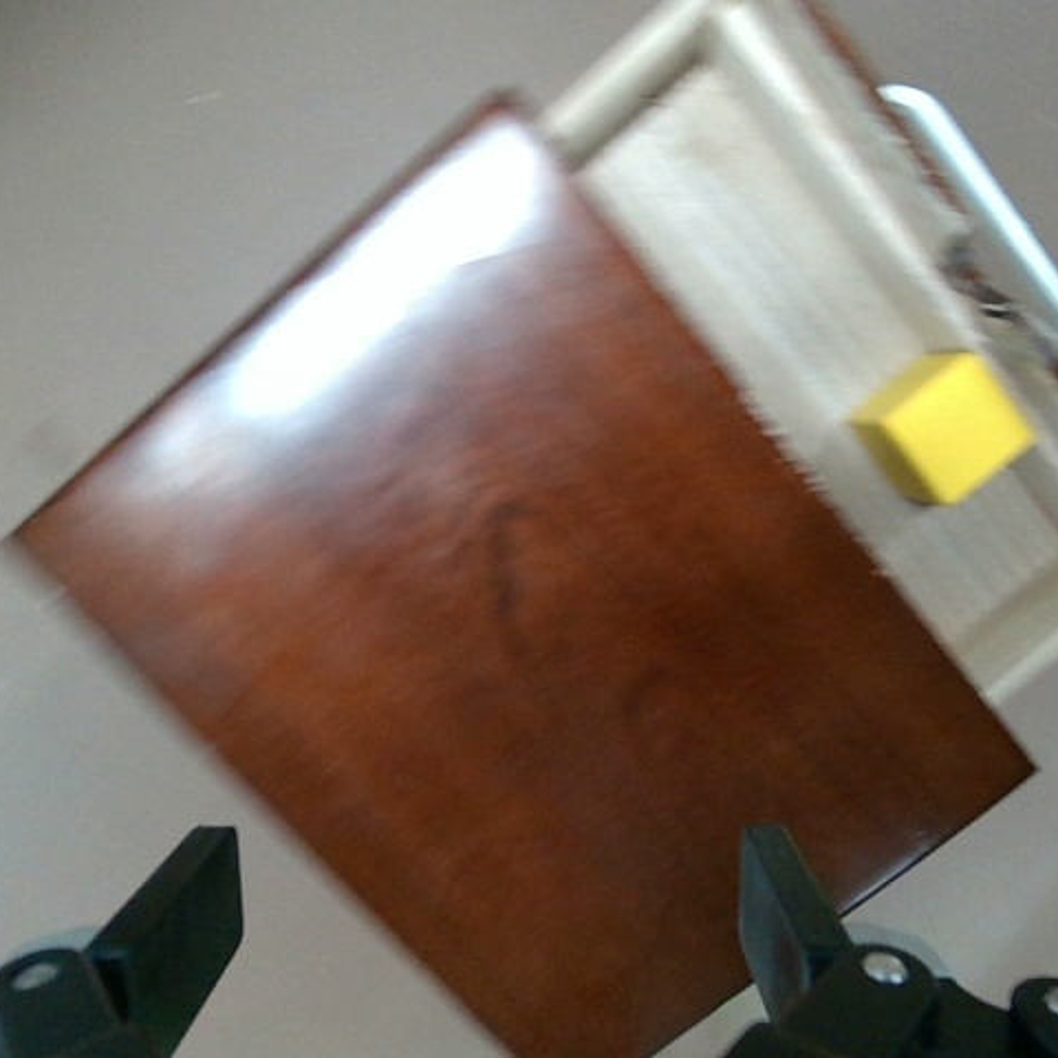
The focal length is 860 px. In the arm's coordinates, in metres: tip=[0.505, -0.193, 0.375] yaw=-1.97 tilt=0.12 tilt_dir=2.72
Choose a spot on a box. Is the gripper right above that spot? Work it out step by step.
Box: at (534, 640)
Where the gripper would land: (514, 604)
Gap right in the image ≈ 0.008 m
Gap up in the image ≈ -0.015 m
Image right, in the arm's axes = (cos(yaw), sin(yaw)) = (cos(-1.97), sin(-1.97)) = (-0.389, -0.921)
Image up, in the arm's axes = (-sin(yaw), cos(yaw)) = (0.921, -0.389)
Move = gap right * image right + gap up * image up = 0.008 * (-0.389, -0.921) + (-0.015) * (0.921, -0.389) = (-0.017, -0.002) m
Goal = tip + move = (0.505, -0.193) + (-0.017, -0.002) = (0.488, -0.195) m
Distance to move = sqrt((-0.017)^2 + (-0.002)^2) = 0.017 m
Lined up (within 0.02 m)? 0.017 < 0.02, so yes
